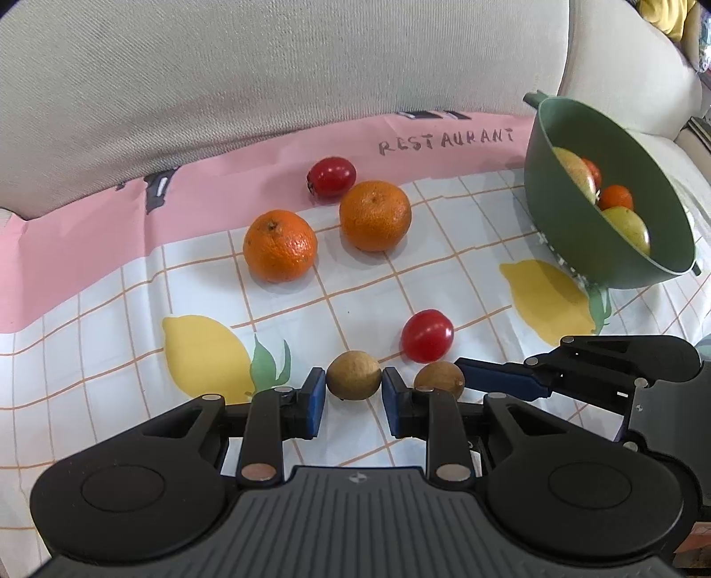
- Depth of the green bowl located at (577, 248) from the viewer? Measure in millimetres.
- 209 millimetres
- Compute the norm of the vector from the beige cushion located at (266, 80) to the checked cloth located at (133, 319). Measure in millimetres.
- 231 millimetres
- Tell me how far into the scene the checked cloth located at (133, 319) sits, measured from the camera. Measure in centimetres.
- 18.1 centimetres
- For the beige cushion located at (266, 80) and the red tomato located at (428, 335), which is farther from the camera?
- the beige cushion
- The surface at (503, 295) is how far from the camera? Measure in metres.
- 0.222 metres
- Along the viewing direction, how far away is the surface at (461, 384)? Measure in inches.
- 6.5 inches
